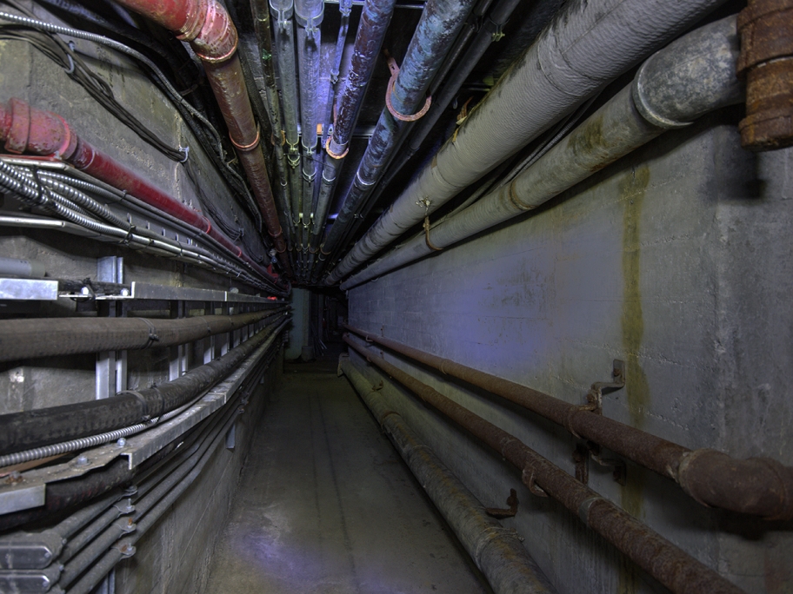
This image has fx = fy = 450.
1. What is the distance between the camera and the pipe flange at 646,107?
1.067 metres.
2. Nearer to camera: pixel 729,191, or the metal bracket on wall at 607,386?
Pixel 729,191.
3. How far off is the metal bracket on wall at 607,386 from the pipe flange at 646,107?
0.781 metres.
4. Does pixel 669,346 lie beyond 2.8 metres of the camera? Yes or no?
No.
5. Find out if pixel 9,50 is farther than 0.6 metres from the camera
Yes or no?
Yes.
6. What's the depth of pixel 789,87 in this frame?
0.805 metres.
